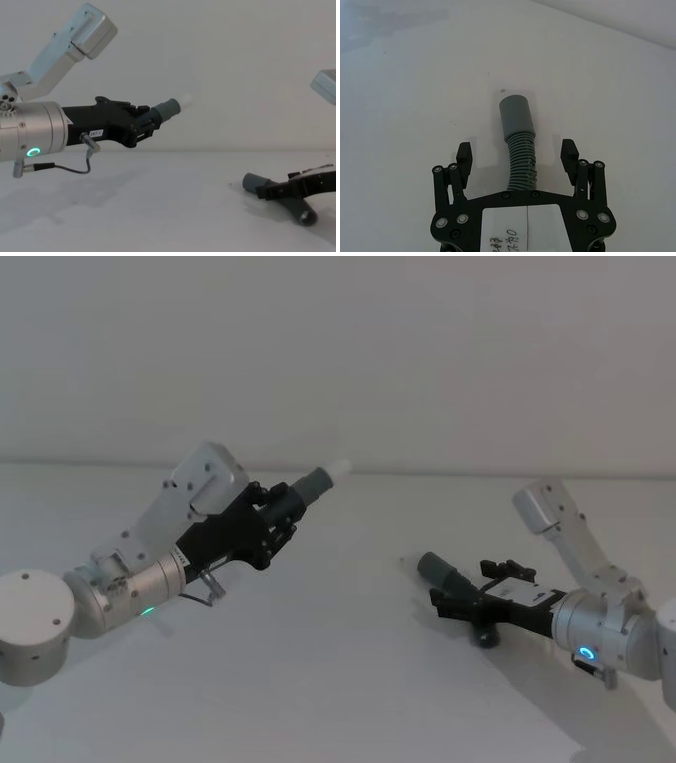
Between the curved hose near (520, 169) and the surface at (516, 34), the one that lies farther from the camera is the surface at (516, 34).
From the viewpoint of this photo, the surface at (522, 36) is 25.8 centimeters away.
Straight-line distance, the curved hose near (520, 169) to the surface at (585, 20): 22.8 centimeters.
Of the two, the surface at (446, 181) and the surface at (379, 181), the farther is the surface at (379, 181).
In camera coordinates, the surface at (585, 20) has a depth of 27.4 centimeters.
